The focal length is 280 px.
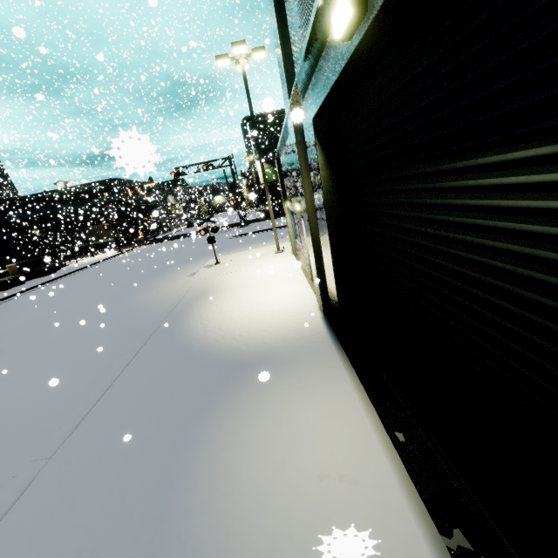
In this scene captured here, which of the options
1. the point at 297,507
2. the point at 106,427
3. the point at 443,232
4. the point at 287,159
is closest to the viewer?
the point at 443,232

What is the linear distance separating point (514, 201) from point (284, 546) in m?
3.47

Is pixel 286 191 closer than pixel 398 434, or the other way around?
pixel 398 434

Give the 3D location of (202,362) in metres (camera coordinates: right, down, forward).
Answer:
(-1.70, 1.86, 6.23)

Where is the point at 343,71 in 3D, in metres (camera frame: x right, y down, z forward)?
(0.72, -2.34, 3.14)

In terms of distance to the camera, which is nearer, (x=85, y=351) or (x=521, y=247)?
(x=521, y=247)

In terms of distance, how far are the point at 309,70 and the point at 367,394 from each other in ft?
16.7

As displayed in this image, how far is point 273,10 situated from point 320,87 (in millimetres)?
3098

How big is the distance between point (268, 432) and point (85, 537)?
2287 millimetres

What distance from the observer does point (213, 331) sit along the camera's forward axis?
7648 millimetres

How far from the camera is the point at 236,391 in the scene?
16.5 ft

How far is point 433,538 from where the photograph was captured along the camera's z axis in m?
2.52

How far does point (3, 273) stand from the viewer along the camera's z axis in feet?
83.2

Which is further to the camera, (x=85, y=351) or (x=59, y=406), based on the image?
(x=85, y=351)

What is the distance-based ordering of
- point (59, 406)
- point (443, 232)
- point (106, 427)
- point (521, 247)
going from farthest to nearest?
point (59, 406) → point (106, 427) → point (443, 232) → point (521, 247)

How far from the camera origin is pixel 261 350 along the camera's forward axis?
6.22 meters

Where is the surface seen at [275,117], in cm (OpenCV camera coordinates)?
(-49, -2574, 4441)

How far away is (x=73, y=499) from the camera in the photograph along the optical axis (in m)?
3.60

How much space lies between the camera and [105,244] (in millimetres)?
44000

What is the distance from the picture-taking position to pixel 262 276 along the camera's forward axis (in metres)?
12.0

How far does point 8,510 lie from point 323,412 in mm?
4310

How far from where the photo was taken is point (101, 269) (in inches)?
1029

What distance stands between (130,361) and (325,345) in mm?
4801
